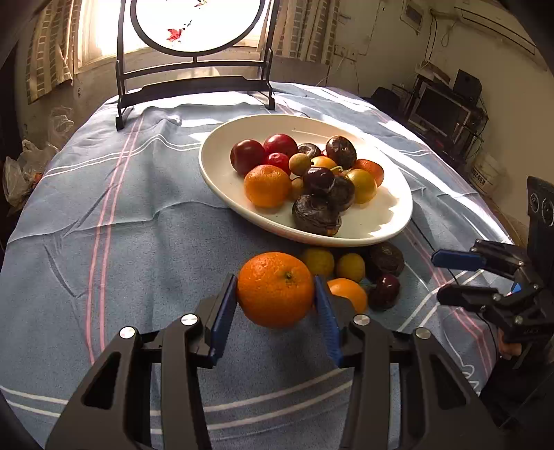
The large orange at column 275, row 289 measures 4.1 cm across.
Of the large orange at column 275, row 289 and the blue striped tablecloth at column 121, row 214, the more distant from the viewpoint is the blue striped tablecloth.
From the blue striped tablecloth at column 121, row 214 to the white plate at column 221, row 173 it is 11.6 cm.
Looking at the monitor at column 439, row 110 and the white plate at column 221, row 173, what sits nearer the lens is the white plate.
